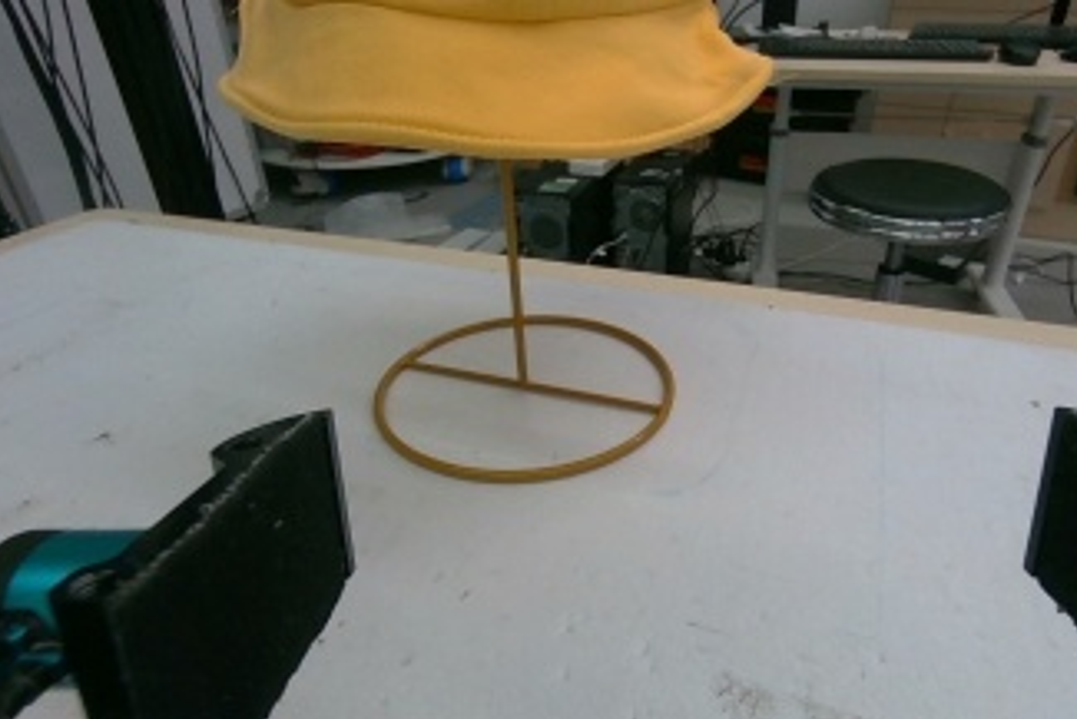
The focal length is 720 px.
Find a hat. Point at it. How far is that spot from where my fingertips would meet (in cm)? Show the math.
Where the fingertips would meet: pixel (666, 438), depth: about 11.2 cm
Hat: pixel (485, 77), depth: about 22.1 cm
Ahead = object depth - fingertip depth = 22.1 - 11.2 = 10.9 cm
Right of the fingertips: about -4.7 cm
Down from the fingertips: about -10.5 cm
Straight-line distance = sqrt(ahead^2 + right^2 + down^2) = sqrt(10.9^2 + (-4.7)^2 + (-10.5)^2) = 15.8 cm
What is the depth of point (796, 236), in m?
2.308
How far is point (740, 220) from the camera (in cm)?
242.0
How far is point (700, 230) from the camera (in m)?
2.334
